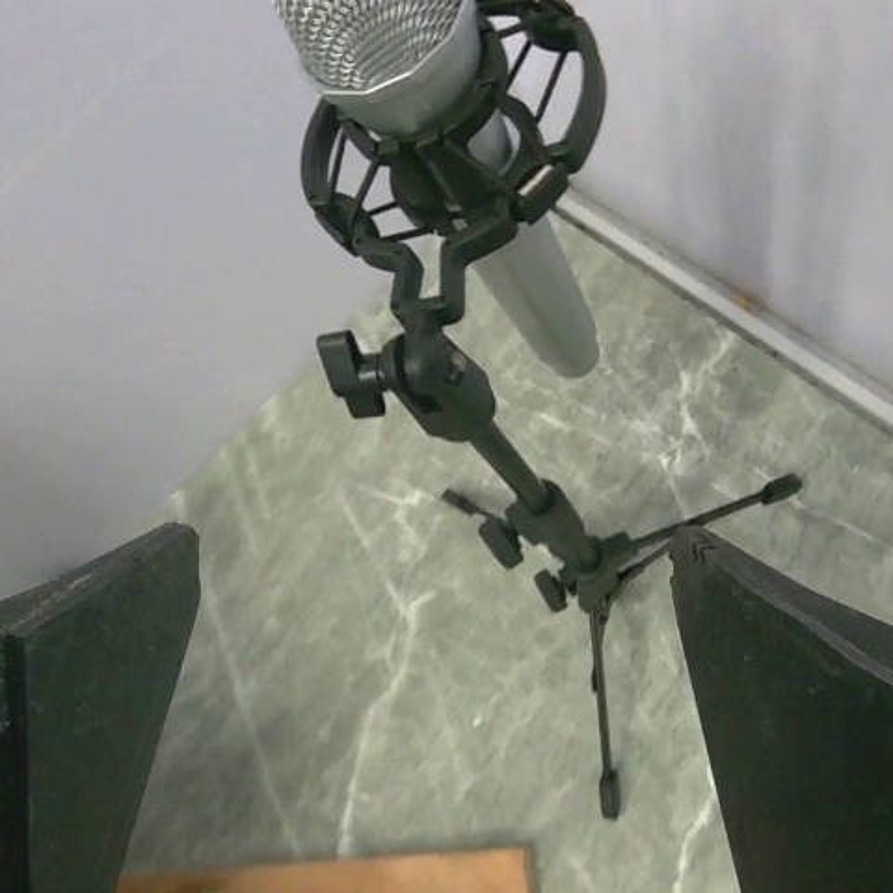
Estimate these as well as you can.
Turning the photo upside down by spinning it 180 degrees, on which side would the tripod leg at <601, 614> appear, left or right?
Left
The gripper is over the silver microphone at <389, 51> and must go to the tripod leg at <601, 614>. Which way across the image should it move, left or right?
Right
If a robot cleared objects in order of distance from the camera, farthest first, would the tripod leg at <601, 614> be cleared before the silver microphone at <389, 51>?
Yes
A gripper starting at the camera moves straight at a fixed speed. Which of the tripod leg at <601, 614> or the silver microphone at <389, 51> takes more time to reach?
The tripod leg
